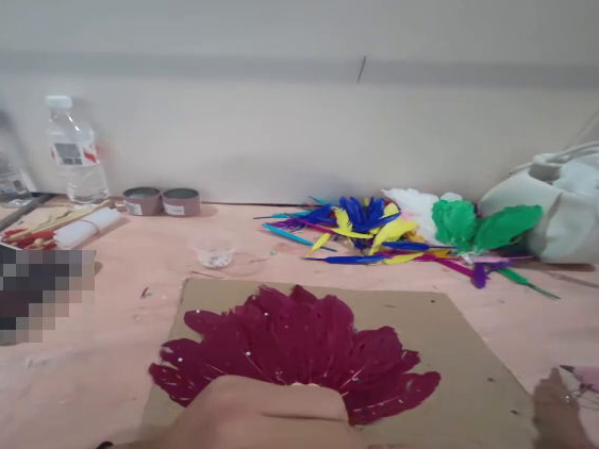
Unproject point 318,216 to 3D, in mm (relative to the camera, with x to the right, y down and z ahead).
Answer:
(28, -15, 612)

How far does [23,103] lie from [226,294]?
1.672 ft

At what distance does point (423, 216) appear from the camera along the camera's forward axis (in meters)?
0.59

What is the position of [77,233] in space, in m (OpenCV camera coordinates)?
(-0.327, 0.015, 0.457)

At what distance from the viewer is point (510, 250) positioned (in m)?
0.57

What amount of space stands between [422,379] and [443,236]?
0.32 m

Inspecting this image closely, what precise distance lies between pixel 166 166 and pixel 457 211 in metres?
0.49

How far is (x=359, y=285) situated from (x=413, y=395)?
0.18 metres

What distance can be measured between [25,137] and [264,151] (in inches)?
15.73

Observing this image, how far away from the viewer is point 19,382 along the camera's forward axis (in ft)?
0.76

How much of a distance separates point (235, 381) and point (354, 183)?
569mm

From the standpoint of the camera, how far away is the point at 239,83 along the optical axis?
0.63 meters

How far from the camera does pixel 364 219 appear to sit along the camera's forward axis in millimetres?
592

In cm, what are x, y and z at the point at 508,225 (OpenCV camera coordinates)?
(28.7, 0.8, 53.9)

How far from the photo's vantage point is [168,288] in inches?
15.01

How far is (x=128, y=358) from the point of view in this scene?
27.3cm

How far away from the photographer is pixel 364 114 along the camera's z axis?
2.255ft

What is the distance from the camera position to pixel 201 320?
1.080 feet
